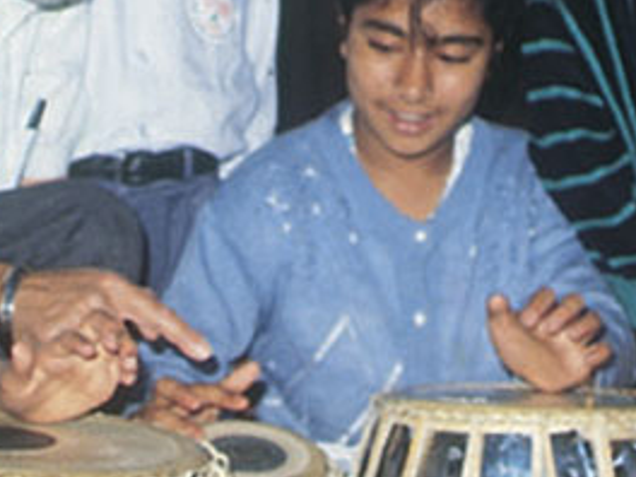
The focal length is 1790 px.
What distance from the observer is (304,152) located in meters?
2.46

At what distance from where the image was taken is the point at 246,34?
2.91 meters

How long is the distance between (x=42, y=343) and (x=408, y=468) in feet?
1.37

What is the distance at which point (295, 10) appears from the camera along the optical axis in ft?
9.71

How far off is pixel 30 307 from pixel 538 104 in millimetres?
949

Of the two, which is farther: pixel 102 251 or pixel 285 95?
pixel 285 95

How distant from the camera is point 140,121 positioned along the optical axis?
281 centimetres

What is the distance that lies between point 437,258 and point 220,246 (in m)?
0.30

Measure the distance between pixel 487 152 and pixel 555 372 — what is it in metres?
0.51

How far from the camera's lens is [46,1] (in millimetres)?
2621

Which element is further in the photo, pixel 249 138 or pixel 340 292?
pixel 249 138

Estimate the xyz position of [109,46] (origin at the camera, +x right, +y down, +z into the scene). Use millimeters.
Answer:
(-329, -303, 2805)

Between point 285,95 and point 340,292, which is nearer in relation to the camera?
point 340,292

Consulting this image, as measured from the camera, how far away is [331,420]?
2413mm

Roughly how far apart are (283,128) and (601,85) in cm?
54

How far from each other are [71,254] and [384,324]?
1.45 feet

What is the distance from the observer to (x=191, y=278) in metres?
2.40

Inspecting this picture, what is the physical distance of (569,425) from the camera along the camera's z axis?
6.22 ft

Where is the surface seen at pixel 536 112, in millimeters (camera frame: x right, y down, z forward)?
(333, -194, 2726)

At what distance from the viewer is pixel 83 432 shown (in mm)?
1791

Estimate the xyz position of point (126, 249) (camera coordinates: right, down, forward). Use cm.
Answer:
(-27, 1, 248)
